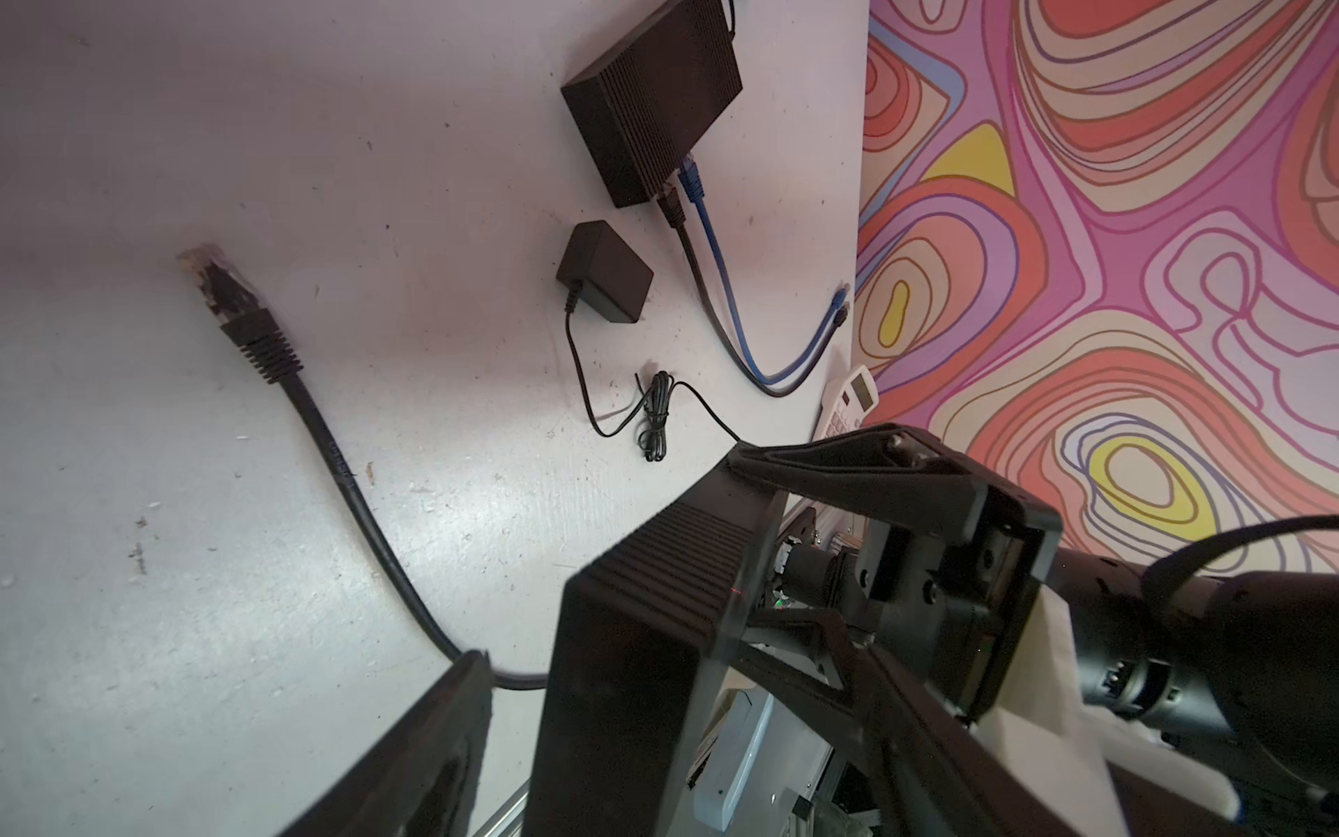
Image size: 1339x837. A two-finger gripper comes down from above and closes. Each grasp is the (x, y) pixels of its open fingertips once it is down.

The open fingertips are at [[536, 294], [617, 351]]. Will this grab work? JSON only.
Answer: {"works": false, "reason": "slips"}

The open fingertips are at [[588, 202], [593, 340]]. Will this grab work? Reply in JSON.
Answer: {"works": true}

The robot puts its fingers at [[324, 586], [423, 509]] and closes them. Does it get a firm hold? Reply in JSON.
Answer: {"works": true}

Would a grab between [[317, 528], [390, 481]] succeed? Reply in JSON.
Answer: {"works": true}

